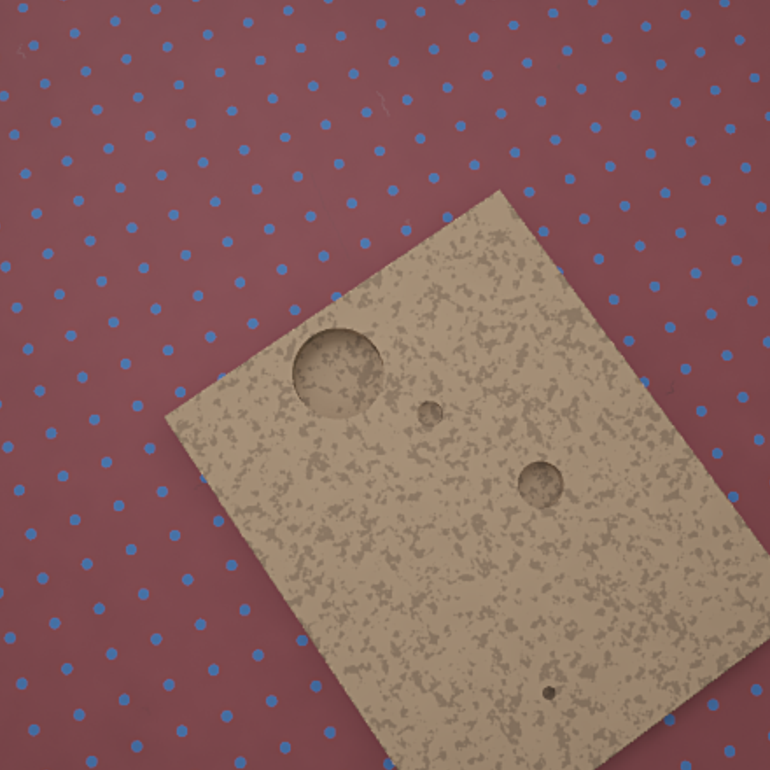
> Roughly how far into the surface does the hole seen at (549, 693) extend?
0.004 m
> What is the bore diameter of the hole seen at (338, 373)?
0.033 m
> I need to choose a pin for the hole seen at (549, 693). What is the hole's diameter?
0.005 m
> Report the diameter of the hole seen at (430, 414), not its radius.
0.009 m
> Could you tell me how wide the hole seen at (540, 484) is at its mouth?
0.016 m
